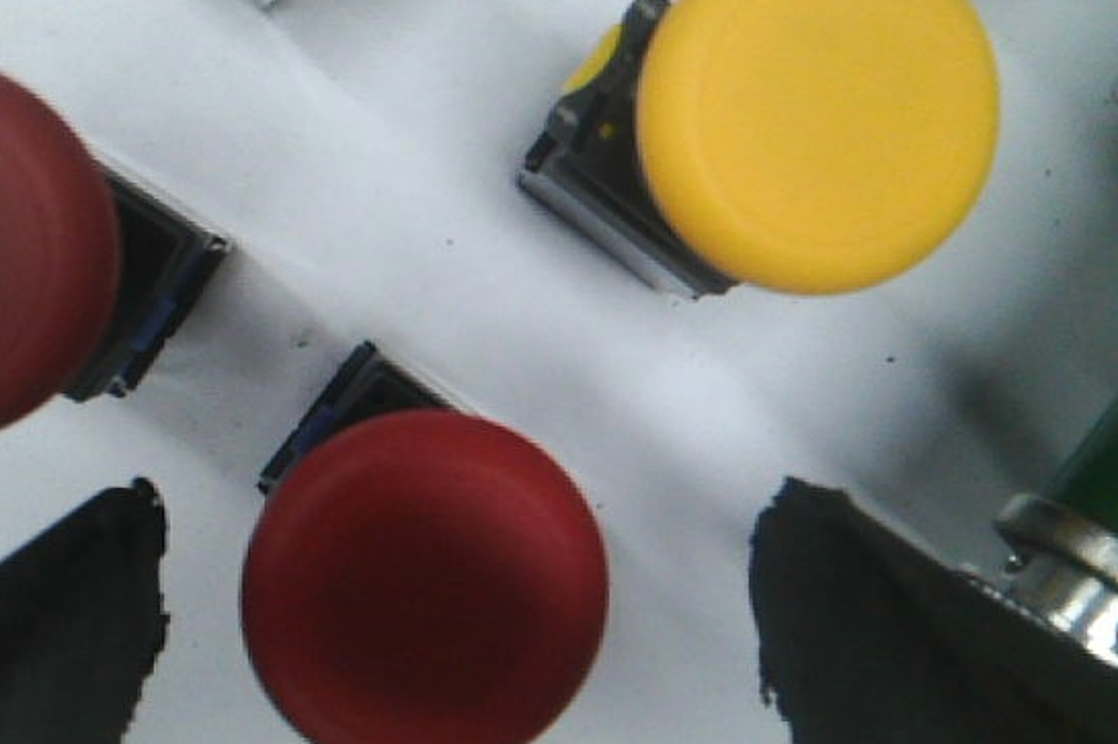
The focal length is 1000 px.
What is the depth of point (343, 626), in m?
0.102
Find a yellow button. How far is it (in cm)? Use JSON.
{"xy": [819, 87], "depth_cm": 10.4}
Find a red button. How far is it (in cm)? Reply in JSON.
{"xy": [427, 572], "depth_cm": 10.3}
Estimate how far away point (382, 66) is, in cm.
17.3
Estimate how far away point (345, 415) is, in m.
0.167
